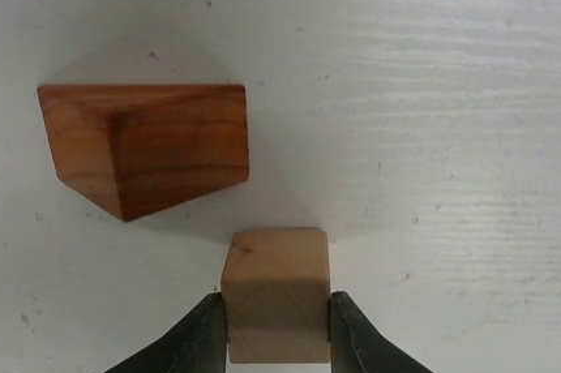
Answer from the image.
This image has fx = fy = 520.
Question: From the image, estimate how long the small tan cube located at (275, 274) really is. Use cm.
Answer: 4.1 cm

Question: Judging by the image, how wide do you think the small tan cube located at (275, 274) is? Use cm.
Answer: 2.9 cm

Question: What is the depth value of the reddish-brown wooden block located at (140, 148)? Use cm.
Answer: 12.8 cm

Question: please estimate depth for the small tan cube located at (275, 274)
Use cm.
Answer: 14.0 cm

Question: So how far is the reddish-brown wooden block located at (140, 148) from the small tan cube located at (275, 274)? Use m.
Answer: 0.048 m

